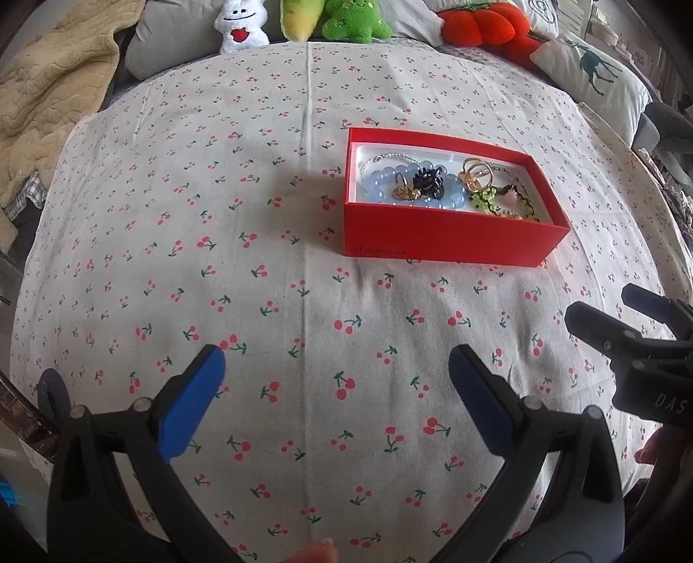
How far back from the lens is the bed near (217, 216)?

21 centimeters

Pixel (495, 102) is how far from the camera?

32 centimeters

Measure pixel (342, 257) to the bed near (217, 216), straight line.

11 centimeters

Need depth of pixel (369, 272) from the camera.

19 centimeters

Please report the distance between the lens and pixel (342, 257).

20 centimeters

